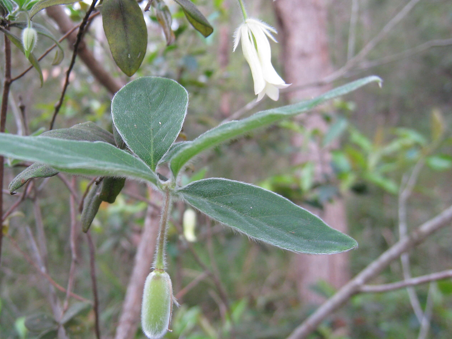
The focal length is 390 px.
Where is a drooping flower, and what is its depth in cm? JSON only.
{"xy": [259, 57], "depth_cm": 12.1}
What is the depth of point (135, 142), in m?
0.10
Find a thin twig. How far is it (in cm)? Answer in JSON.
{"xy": [76, 50], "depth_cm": 13.0}
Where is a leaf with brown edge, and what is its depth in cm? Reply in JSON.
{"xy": [125, 29], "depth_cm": 11.8}
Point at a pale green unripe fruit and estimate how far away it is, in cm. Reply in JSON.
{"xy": [156, 305], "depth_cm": 9.6}
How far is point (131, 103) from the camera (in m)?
0.11
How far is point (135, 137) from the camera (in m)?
0.10
